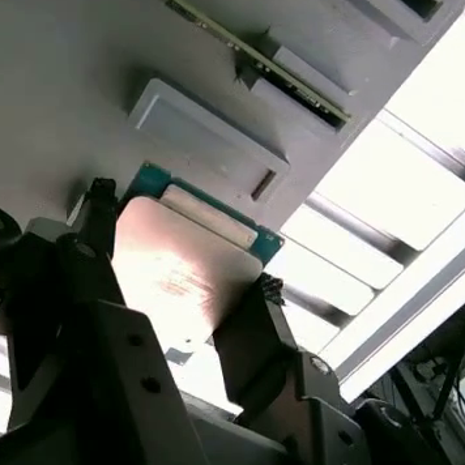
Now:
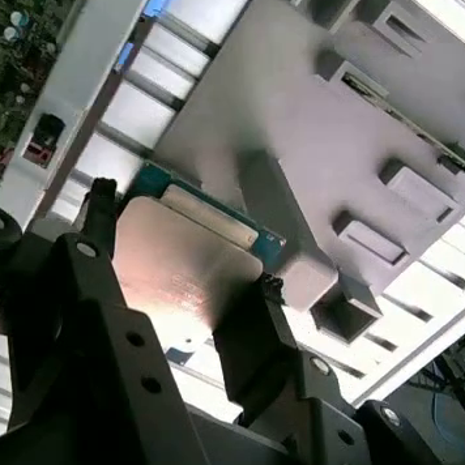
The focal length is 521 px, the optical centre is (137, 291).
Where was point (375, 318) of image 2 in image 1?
hidden
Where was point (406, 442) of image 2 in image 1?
on the gripper
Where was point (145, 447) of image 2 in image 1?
on the gripper
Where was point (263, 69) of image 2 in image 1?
out of view
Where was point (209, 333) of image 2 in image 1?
moved
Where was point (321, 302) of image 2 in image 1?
hidden
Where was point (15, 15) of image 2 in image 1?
out of view
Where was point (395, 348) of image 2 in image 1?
hidden
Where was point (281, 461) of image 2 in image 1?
on the gripper
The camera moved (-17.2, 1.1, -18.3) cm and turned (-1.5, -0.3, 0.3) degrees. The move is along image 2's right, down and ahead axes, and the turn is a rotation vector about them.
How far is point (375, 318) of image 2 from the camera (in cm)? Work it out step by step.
Same point in image 1: hidden, so can't triangulate
Estimated depth ≈ 38.6 cm
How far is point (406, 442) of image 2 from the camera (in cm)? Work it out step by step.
Same point in image 1: it moves with the camera, so can't triangulate
Estimated depth ≈ 10.3 cm
